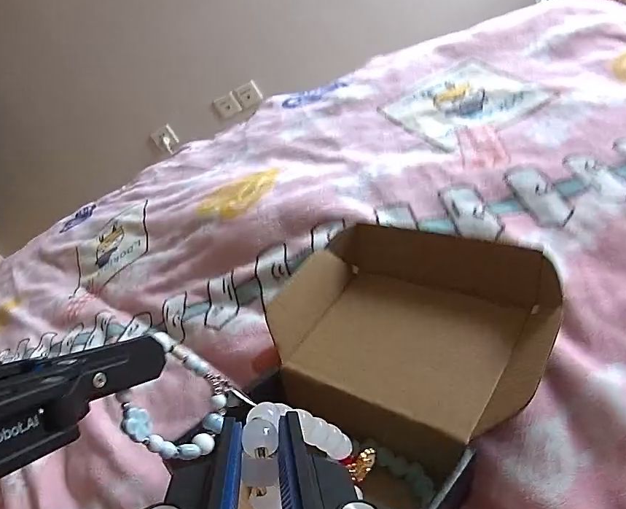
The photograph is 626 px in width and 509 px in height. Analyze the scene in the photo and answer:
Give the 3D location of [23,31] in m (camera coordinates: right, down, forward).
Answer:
(-1.112, -0.960, 1.374)

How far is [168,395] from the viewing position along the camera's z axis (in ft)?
1.161

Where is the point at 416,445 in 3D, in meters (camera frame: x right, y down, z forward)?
(0.059, 0.102, 0.225)

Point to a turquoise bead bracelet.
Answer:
[401, 468]

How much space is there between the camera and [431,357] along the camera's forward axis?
10.01 inches

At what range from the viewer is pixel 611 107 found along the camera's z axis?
377 millimetres

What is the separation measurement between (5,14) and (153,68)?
71.2cm

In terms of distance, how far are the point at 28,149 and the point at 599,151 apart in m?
2.057

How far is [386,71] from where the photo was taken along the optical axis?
0.651 metres

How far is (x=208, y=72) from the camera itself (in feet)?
5.149

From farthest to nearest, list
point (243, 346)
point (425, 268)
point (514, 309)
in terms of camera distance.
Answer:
point (243, 346), point (425, 268), point (514, 309)

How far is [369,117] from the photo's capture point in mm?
575

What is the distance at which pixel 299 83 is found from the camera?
160.1 cm

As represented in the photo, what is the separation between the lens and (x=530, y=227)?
312mm

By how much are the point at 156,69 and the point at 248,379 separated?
5.109 ft

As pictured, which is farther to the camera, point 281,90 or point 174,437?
point 281,90

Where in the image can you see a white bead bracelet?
(261, 436)

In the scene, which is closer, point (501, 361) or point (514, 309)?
point (501, 361)

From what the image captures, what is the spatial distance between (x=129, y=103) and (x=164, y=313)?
1.457m
